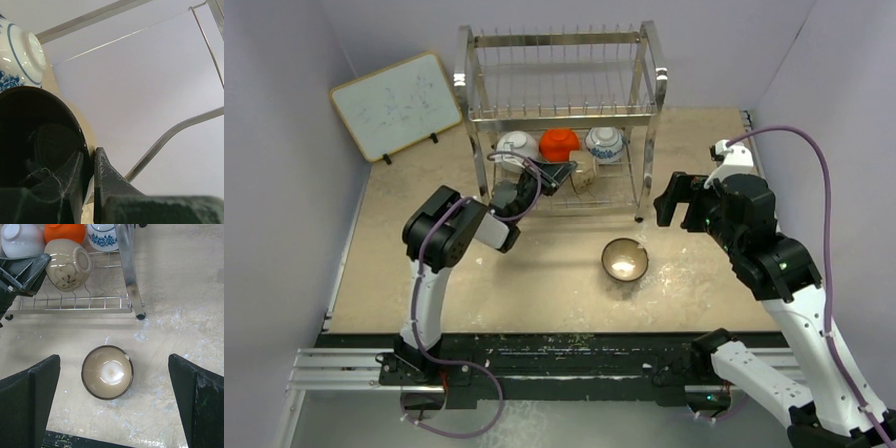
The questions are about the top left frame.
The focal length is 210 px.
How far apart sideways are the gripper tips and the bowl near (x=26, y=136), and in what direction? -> left by 5.7 centimeters
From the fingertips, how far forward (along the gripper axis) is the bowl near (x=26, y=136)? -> 2.8 centimeters
